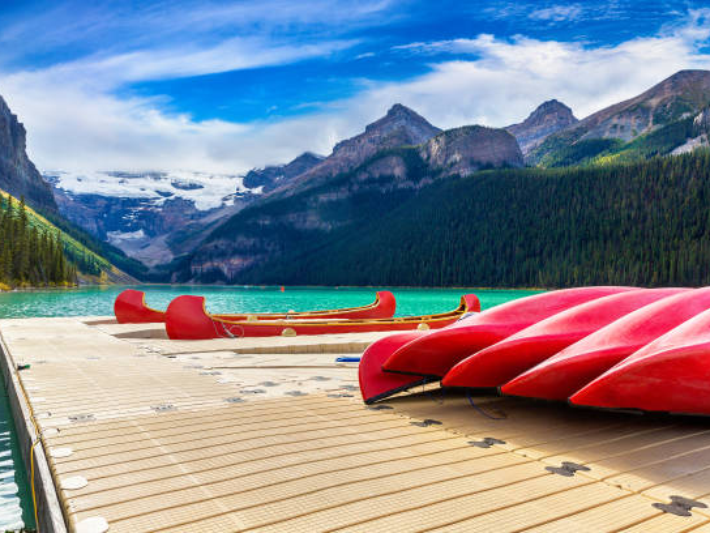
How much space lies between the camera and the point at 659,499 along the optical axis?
3.10 meters

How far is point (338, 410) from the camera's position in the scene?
18.7 ft

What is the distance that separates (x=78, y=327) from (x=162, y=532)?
18.2 metres

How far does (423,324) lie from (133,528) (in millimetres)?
16518

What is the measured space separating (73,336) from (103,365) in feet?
22.3

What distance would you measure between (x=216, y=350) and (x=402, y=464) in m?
9.95

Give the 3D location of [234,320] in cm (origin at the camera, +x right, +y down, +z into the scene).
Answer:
(-400, 181, 1800)

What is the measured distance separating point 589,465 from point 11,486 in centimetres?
573

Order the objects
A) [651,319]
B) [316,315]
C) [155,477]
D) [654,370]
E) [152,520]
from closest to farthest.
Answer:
1. [152,520]
2. [155,477]
3. [654,370]
4. [651,319]
5. [316,315]

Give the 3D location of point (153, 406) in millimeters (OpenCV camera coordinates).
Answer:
(-2227, 1553, 5987)

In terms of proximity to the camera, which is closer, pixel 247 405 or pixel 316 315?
pixel 247 405

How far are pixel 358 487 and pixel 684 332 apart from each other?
2.92 meters

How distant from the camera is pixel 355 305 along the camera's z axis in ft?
194

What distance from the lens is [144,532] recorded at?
8.93 ft

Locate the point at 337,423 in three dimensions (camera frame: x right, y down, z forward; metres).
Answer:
(-0.17, 1.47, 5.08)

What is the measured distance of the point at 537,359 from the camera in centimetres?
531

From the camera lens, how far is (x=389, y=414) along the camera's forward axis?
5529mm

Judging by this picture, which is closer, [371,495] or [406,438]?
[371,495]

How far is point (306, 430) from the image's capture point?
4.84m

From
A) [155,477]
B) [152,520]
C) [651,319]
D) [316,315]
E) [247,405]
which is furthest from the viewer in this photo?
[316,315]

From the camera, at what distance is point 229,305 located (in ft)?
207

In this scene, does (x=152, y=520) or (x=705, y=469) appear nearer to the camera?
(x=152, y=520)

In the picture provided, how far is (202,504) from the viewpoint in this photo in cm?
308
